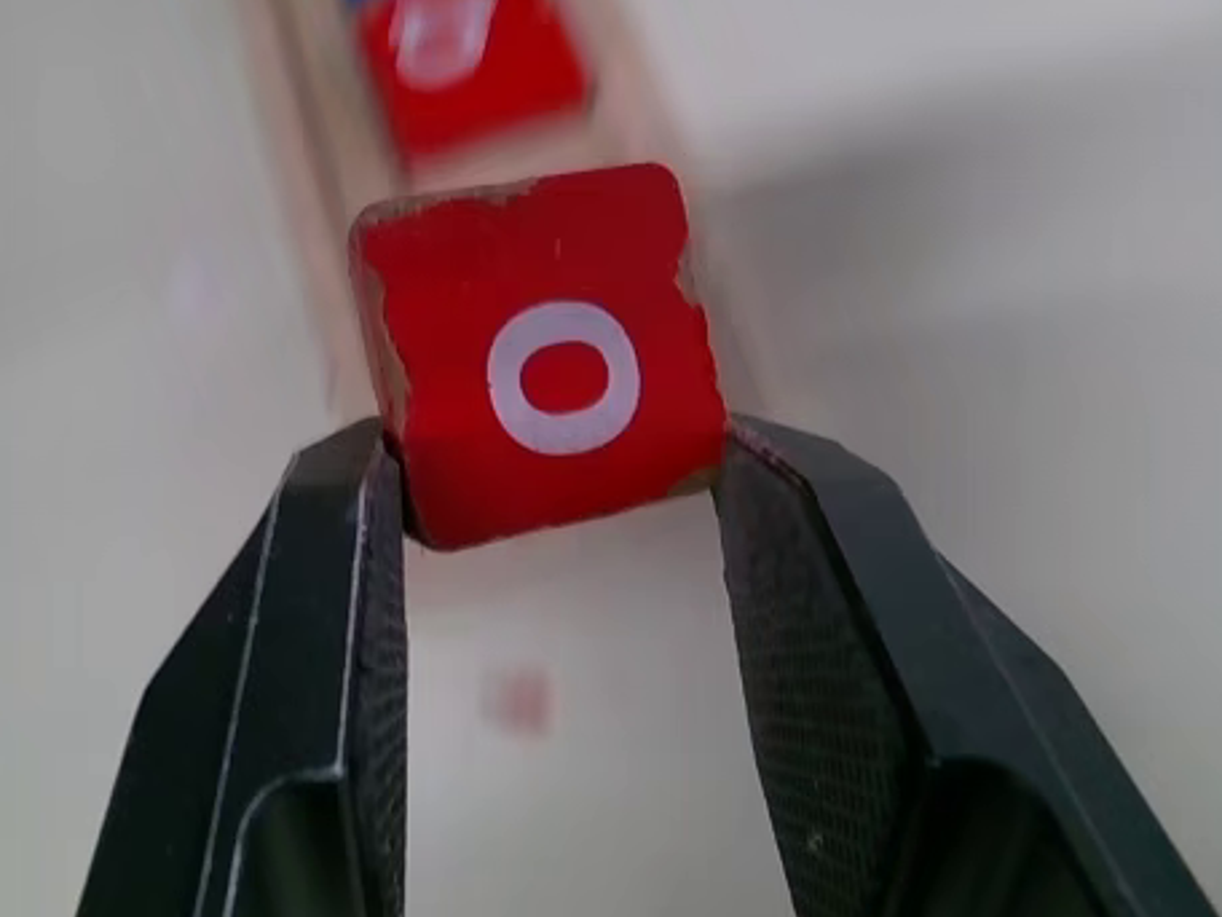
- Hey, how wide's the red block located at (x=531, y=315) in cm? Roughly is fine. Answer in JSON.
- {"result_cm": 3}
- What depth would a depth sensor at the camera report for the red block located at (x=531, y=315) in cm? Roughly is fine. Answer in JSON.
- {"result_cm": 10}
